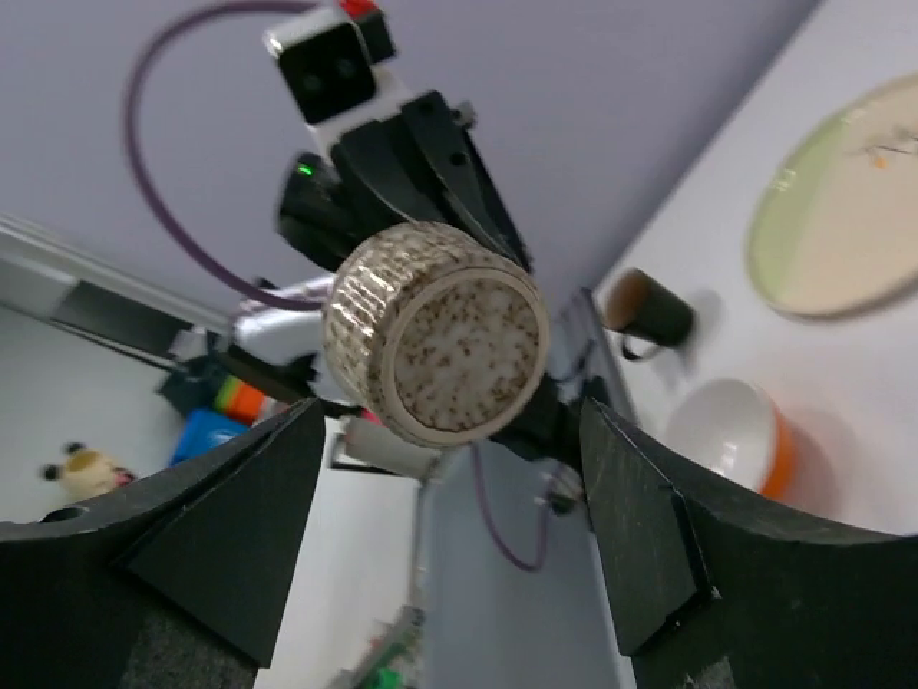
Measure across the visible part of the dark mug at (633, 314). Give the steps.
Physical size: about 8.8 cm
Edge pixels: (609, 297), (678, 347)
Apparent size = sqrt((678 - 609)^2 + (347 - 297)^2) = 85 px
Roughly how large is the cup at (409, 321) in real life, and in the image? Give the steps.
Physical size: about 7.6 cm
Edge pixels: (336, 276), (530, 395)
Apparent size = sqrt((530 - 336)^2 + (395 - 276)^2) = 228 px
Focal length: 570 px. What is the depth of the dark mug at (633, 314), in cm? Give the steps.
Depth = focal length * physical size / apparent size = 570 * 8.8 / 85 = 59.0 cm
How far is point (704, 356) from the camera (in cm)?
55.4
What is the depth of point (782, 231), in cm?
51.6
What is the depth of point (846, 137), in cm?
48.9
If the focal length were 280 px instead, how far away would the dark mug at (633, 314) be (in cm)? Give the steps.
Depth = focal length * physical size / apparent size = 280 * 8.8 / 85 = 29.0 cm
